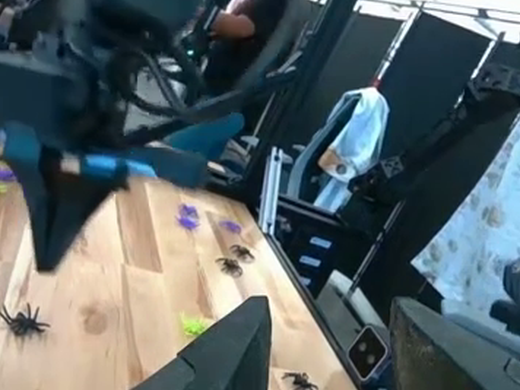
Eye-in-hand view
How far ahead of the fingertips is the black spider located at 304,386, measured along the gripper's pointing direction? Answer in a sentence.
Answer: Along the gripper's pointing direction, the black spider located at 304,386 lies ahead of the fingertips by 26.5 cm.
